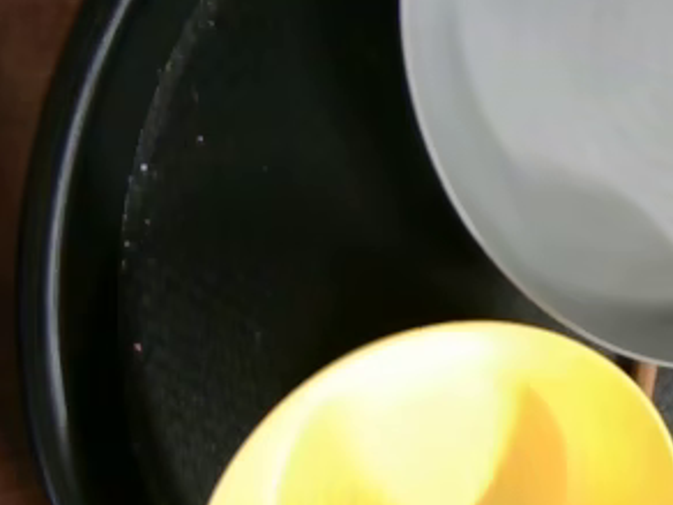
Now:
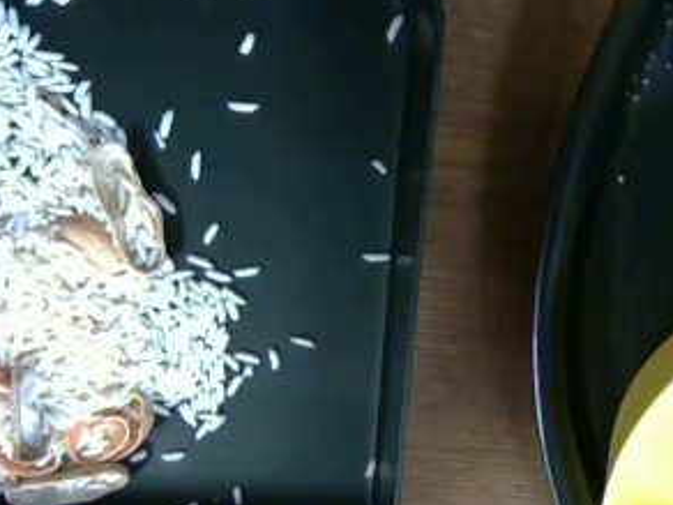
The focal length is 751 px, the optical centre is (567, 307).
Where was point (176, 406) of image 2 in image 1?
out of view
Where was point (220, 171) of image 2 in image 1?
out of view
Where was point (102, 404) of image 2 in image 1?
out of view
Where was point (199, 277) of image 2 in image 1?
out of view
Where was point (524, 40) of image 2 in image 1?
out of view
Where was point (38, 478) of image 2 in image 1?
out of view
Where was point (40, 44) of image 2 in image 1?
out of view
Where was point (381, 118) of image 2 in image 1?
out of view
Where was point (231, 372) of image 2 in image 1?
out of view
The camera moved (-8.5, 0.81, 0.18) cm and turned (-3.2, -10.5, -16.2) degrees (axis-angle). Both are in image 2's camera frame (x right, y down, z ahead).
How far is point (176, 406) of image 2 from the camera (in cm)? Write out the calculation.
Same point in image 1: out of view, so can't triangulate
Depth: about 20.5 cm
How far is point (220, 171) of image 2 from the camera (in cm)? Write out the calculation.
Same point in image 1: out of view, so can't triangulate
Depth: about 19.0 cm
